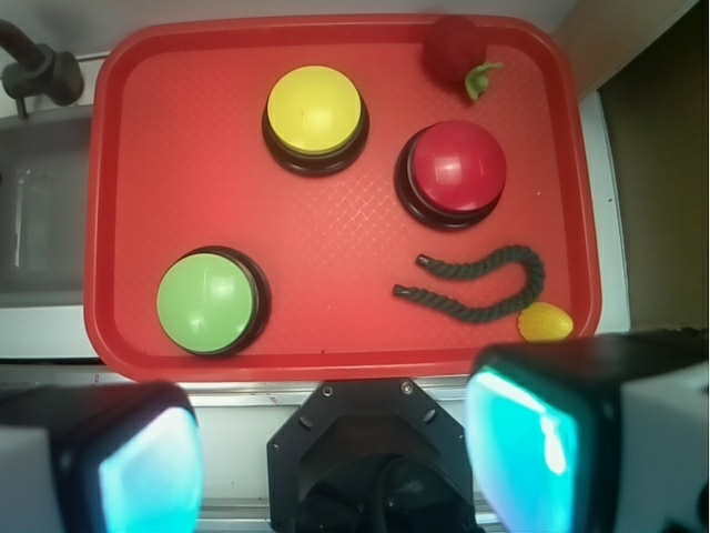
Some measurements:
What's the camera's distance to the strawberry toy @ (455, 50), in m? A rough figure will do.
About 0.27 meters.

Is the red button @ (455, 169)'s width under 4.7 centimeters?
No.

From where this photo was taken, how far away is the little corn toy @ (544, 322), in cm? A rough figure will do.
About 27 centimeters.

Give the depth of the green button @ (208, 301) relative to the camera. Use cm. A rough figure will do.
About 24 centimeters.

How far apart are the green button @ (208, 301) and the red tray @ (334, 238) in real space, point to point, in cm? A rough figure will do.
About 11 centimeters.

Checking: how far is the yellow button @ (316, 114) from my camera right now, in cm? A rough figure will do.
About 27 centimeters.

